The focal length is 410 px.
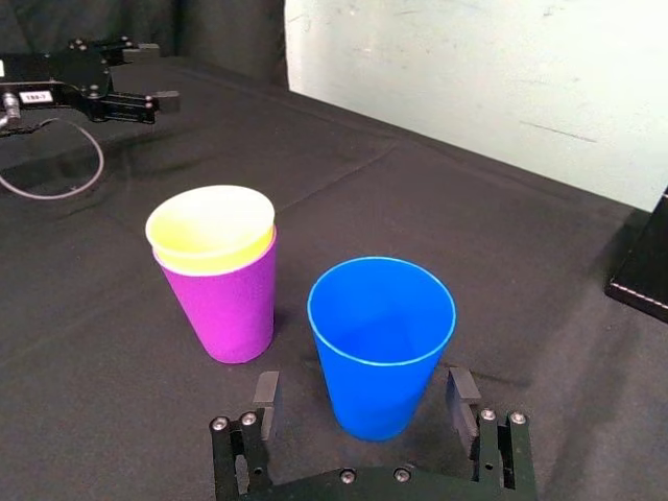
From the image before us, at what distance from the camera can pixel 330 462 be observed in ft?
0.675

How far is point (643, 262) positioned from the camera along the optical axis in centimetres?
27.3

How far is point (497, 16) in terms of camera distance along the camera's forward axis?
2.076 feet

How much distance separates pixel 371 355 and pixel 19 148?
1.624 ft

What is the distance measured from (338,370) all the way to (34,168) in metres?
0.448

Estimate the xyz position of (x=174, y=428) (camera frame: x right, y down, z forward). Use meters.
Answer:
(-0.088, 0.092, 0.219)

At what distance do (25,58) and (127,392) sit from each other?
301 millimetres

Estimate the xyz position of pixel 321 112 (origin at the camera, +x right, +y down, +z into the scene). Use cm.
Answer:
(-2.3, -20.5, 57.9)

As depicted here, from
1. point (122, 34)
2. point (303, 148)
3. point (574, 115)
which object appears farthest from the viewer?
point (122, 34)

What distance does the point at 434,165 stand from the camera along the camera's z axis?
45.7 centimetres

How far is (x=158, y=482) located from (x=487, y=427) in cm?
15.7

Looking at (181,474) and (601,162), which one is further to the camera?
(601,162)

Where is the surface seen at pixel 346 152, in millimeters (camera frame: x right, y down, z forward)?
(9, -121, 479)

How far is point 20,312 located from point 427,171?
38.0 centimetres

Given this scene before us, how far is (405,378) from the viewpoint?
16.2 cm

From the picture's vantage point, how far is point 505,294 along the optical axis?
0.300m

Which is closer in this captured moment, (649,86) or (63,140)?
(63,140)

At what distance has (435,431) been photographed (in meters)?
0.219

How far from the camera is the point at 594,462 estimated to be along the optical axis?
0.207 m

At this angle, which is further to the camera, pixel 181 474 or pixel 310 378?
pixel 310 378

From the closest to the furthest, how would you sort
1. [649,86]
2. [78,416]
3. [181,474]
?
[181,474] < [78,416] < [649,86]

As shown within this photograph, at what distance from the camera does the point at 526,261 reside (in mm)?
331
